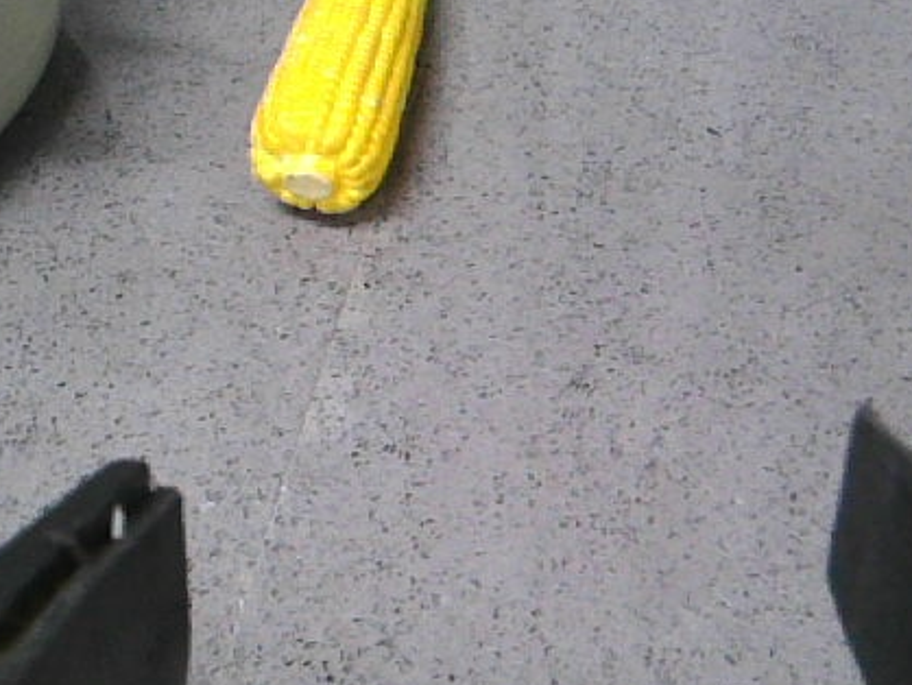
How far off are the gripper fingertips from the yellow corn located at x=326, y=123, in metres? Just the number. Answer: 0.267
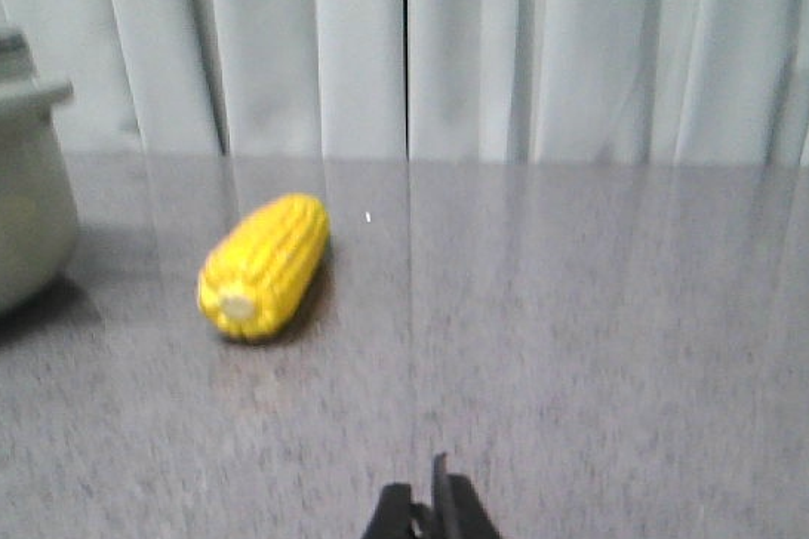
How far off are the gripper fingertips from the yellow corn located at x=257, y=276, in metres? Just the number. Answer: 0.267
